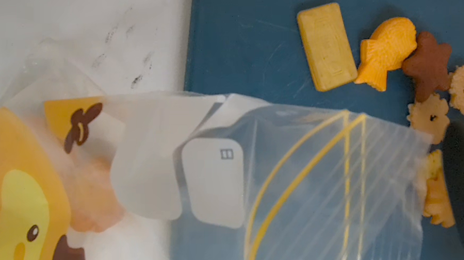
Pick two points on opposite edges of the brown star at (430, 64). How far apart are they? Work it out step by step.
Real span ≈ 4.6 cm
Edge pixels: (415, 95), (442, 43)
Apparent span = √((442 − 415)² + (95 − 43)²) = 59 px
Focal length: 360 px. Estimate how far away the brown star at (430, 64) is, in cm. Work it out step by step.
Depth = focal length × real span / apparent span = 360 × 4.6 / 59 = 28.1 cm
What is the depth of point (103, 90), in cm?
21.7
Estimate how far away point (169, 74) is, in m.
0.232
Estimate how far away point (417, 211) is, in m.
0.298
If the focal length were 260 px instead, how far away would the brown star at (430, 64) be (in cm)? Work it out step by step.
Depth = focal length × real span / apparent span = 260 × 4.6 / 59 = 20.3 cm
